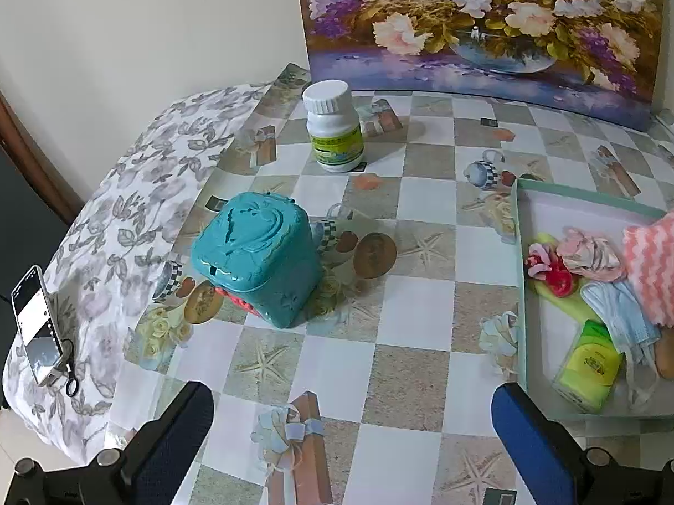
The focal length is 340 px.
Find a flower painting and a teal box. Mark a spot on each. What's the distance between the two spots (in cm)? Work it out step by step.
Flower painting: at (396, 14), depth ≈ 38.5 cm
Teal box: at (257, 252), depth ≈ 23.5 cm
Difference in the image plane ≈ 41.0 cm
Depth difference = 38.5 - 23.5 = 15.0 cm
Distance = sqrt(difference in the image plane^2 + depth difference^2) = sqrt(41.0^2 + 15.0^2) = 43.7 cm
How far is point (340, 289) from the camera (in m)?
0.312
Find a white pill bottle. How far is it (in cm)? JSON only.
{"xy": [334, 124], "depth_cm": 33.3}
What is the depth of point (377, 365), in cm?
27.1
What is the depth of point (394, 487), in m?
0.217
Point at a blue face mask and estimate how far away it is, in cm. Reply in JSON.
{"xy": [611, 299], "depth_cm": 22.2}
